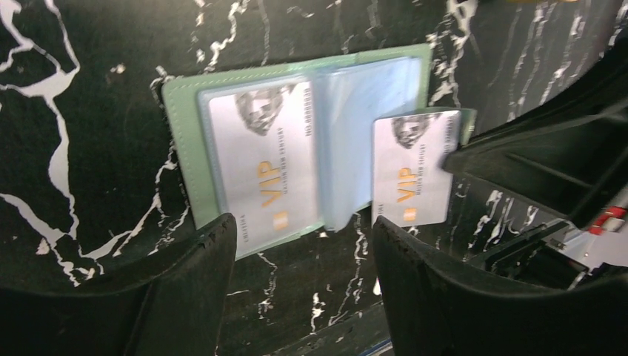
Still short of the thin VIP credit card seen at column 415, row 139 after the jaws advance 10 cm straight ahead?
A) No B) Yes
A)
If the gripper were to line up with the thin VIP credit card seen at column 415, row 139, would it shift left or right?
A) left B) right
B)
